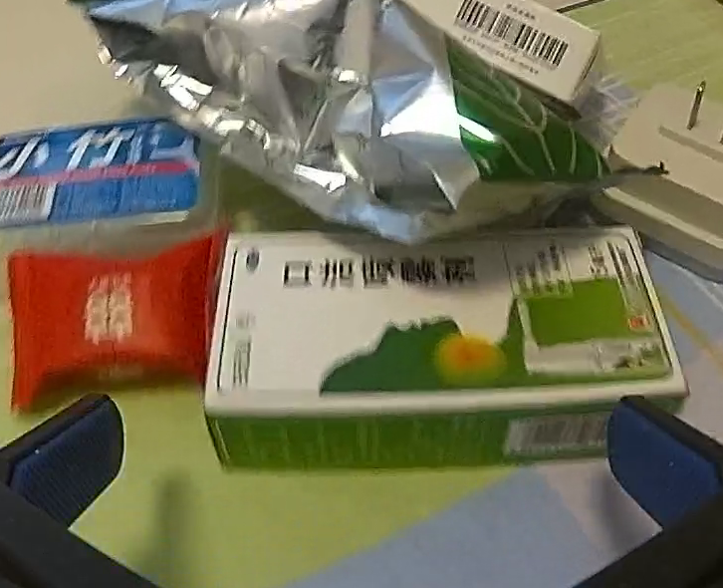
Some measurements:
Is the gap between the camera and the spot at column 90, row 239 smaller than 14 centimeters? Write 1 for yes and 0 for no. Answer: 0
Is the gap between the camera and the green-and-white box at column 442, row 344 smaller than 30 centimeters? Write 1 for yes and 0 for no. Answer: 1
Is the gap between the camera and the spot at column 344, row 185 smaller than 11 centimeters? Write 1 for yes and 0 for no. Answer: 0
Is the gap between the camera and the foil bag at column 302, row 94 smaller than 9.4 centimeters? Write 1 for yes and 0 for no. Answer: 0
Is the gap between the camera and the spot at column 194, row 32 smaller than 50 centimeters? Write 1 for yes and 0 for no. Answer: 1
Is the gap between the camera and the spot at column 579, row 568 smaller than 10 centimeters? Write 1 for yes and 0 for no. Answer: 0
